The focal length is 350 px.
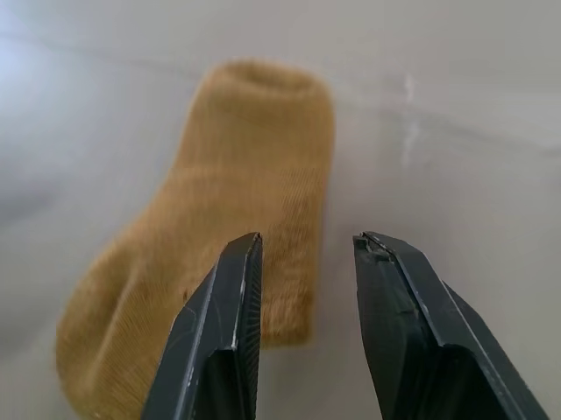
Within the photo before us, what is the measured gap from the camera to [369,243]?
0.09 meters

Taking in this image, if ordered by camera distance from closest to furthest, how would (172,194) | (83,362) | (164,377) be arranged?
(164,377)
(83,362)
(172,194)

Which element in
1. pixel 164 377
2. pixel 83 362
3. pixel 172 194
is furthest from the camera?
pixel 172 194

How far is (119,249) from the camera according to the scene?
0.11 meters

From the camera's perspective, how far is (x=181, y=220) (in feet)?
0.38

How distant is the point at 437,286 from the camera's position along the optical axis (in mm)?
67

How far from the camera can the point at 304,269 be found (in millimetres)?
107

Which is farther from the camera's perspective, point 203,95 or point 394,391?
point 203,95

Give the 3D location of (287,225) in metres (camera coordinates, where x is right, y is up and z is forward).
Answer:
(0.004, -0.005, 0.116)

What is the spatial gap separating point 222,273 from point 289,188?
0.06 m

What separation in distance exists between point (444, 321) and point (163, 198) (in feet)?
0.31

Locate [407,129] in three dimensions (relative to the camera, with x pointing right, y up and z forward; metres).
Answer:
(0.060, 0.037, 0.159)

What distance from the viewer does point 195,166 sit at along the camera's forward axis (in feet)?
0.42

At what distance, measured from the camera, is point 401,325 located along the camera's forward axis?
62mm

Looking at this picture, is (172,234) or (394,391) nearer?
(394,391)

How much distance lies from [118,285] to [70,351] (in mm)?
22

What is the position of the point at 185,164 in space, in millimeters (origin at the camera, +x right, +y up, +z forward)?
(-34, 17, 129)

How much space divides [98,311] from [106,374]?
0.79 inches

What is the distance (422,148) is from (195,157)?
3.82 inches

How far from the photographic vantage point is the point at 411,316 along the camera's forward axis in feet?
0.21

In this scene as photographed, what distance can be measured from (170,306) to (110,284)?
2.2 cm

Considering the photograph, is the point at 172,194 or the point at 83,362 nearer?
the point at 83,362

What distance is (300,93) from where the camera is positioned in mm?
140
